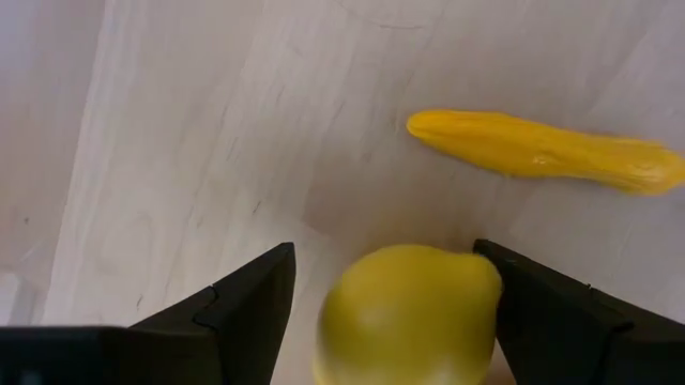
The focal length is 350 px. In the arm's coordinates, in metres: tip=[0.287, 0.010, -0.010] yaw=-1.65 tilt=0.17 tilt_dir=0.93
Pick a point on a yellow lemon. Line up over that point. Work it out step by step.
Yellow lemon: at (410, 313)
Going straight down, the gripper lands at: (377, 256)
Gap right in the image ≈ 0.010 m
Gap up in the image ≈ 0.000 m
Image right, in the arm's axes = (cos(yaw), sin(yaw)) = (cos(-1.65), sin(-1.65)) = (-0.079, -0.997)
Image up, in the arm's axes = (-sin(yaw), cos(yaw)) = (0.997, -0.079)
Move = gap right · image right + gap up · image up = 0.010 · (-0.079, -0.997) + 0.000 · (0.997, -0.079) = (-0.001, -0.010) m
Target = tip + move = (0.287, 0.010) + (-0.001, -0.010) = (0.286, 0.000) m
Distance to move = √((-0.001)² + (-0.010)²) = 0.010 m
Lined up already (within 0.02 m)? 0.010 < 0.02, so yes
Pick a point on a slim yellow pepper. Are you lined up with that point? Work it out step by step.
Slim yellow pepper: at (546, 152)
Going straight down, the gripper lands at: (377, 256)
Gap right in the image ≈ 0.041 m
Gap up in the image ≈ 0.035 m
Image right, in the arm's axes = (cos(yaw), sin(yaw)) = (cos(-1.65), sin(-1.65)) = (-0.079, -0.997)
Image up, in the arm's axes = (-sin(yaw), cos(yaw)) = (0.997, -0.079)
Move = gap right · image right + gap up · image up = 0.041 · (-0.079, -0.997) + 0.035 · (0.997, -0.079) = (0.032, -0.044) m
Target = tip + move = (0.287, 0.010) + (0.032, -0.044) = (0.319, -0.034) m
Distance to move = √(0.032² + (-0.044)²) = 0.054 m
Lined up (within 0.02 m)? 0.054 ≥ 0.02, so no
